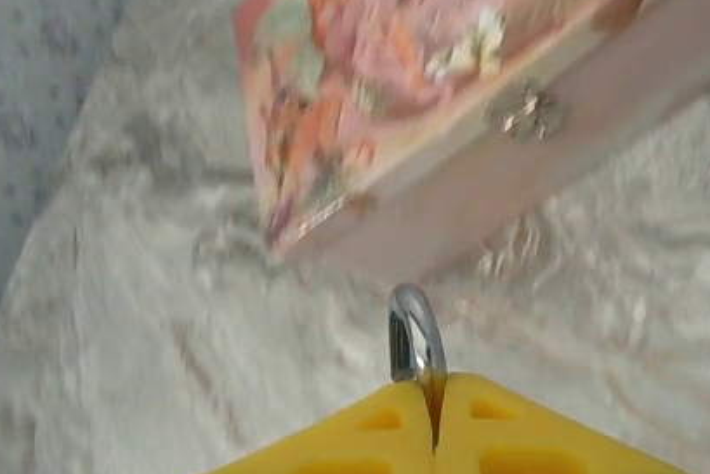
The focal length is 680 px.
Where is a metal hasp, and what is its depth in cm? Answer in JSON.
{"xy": [525, 113], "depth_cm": 25.3}
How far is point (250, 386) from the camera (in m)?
0.39
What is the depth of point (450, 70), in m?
0.26
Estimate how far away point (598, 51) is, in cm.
24.2
